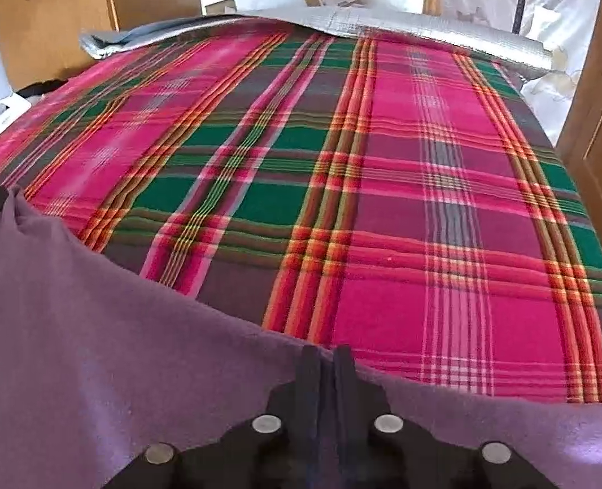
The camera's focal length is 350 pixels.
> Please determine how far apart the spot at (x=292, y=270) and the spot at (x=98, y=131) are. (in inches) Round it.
Around 11 inches
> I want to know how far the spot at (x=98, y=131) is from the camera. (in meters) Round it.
Around 0.30 meters
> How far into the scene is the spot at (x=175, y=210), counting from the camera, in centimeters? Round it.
Around 20 centimeters
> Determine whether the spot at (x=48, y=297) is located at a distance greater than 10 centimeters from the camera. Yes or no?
Yes
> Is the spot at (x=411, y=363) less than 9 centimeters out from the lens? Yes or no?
No
